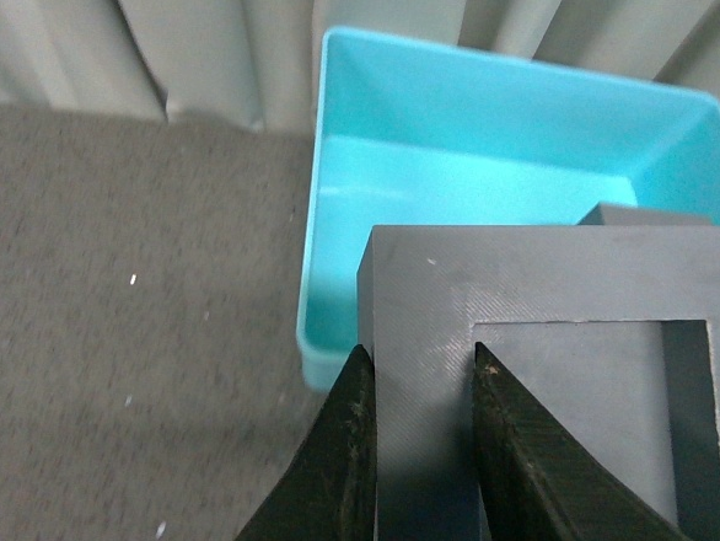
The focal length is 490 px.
- I need to know which of the point at 183,101 and the point at 483,266 is farther from the camera.
- The point at 183,101, by depth.
- Estimate how far from the lens the point at 189,144 is. Roughly is fine.
- Estimated at 41 cm.
- How far is the point at 542,7 away from the point at 251,486? Roughly is fine.
- About 36 cm.
- What's the range from the camera to the point at 542,7? Roughly is fine.
- 33 cm.
- How far is the point at 251,486 from me, looking through this camera? Roughly is fine.
- Close to 29 cm.
